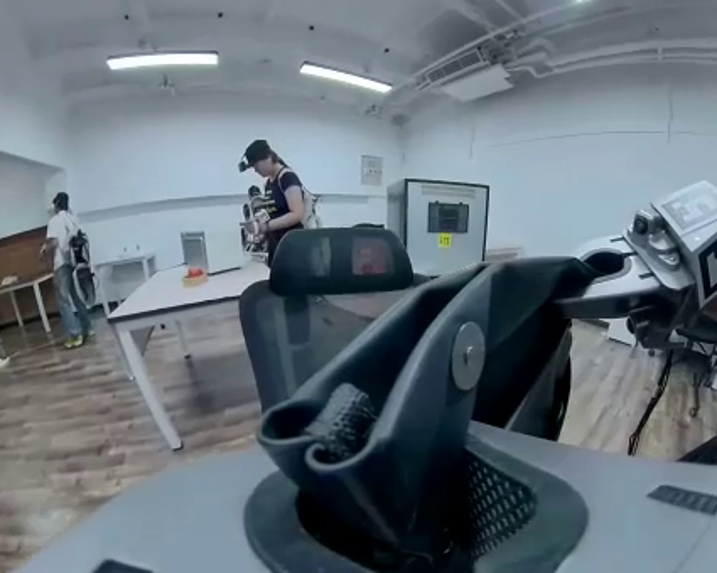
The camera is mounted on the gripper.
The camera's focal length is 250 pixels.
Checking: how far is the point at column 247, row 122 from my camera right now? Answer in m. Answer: It's roughly 3.542 m from the lens.
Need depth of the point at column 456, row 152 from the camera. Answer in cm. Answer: Depth: 362.0 cm.
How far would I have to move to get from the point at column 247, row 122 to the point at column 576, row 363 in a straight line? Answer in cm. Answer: I'd say 515.4 cm.
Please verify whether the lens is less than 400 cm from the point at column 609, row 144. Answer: yes
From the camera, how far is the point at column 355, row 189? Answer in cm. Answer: It's roughly 457.4 cm from the lens.
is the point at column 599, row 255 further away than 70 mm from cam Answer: yes
